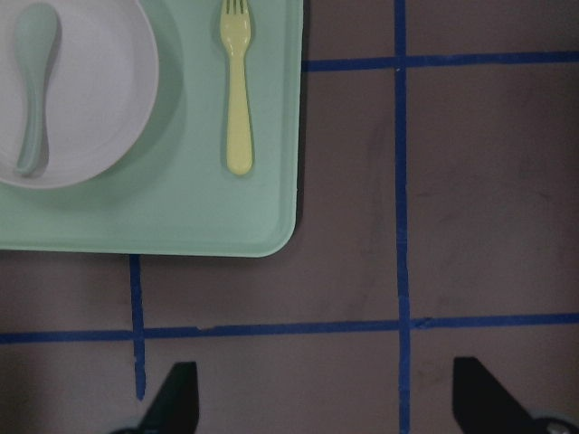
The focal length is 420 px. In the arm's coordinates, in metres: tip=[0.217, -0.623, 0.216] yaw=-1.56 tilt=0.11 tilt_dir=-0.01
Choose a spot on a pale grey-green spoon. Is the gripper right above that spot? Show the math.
Pale grey-green spoon: at (37, 23)
Where the gripper would land: (306, 283)
Error right in the picture ≈ -0.225 m
Error up in the picture ≈ 0.230 m
Picture right, in the arm's axes = (cos(yaw), sin(yaw)) = (cos(-1.56), sin(-1.56)) = (0.011, -1.000)
Picture up, in the arm's axes = (-sin(yaw), cos(yaw)) = (1.000, 0.011)
Move = error right × picture right + error up × picture up = -0.225 × (0.011, -1.000) + 0.230 × (1.000, 0.011) = (0.228, 0.228) m
Target = tip + move = (0.217, -0.623) + (0.228, 0.228) = (0.445, -0.395) m
Length of the move = √(0.228² + 0.228²) = 0.322 m
Lined up (within 0.02 m)? 0.322 ≥ 0.02, so no
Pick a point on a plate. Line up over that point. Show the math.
Plate: at (101, 90)
Where the gripper would land: (306, 283)
Error right in the picture ≈ -0.178 m
Error up in the picture ≈ 0.176 m
Picture right, in the arm's axes = (cos(yaw), sin(yaw)) = (cos(-1.56), sin(-1.56)) = (0.011, -1.000)
Picture up, in the arm's axes = (-sin(yaw), cos(yaw)) = (1.000, 0.011)
Move = error right × picture right + error up × picture up = -0.178 × (0.011, -1.000) + 0.176 × (1.000, 0.011) = (0.174, 0.180) m
Target = tip + move = (0.217, -0.623) + (0.174, 0.180) = (0.391, -0.443) m
Length of the move = √(0.174² + 0.180²) = 0.250 m
Lined up before the move (within 0.02 m)? 0.250 ≥ 0.02, so no
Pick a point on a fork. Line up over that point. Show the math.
Fork: at (236, 23)
Where the gripper would land: (306, 283)
Error right in the picture ≈ -0.057 m
Error up in the picture ≈ 0.230 m
Picture right, in the arm's axes = (cos(yaw), sin(yaw)) = (cos(-1.56), sin(-1.56)) = (0.011, -1.000)
Picture up, in the arm's axes = (-sin(yaw), cos(yaw)) = (1.000, 0.011)
Move = error right × picture right + error up × picture up = -0.057 × (0.011, -1.000) + 0.230 × (1.000, 0.011) = (0.229, 0.060) m
Target = tip + move = (0.217, -0.623) + (0.229, 0.060) = (0.446, -0.563) m
Length of the move = √(0.229² + 0.060²) = 0.237 m
Lined up before the move (within 0.02 m)? 0.237 ≥ 0.02, so no
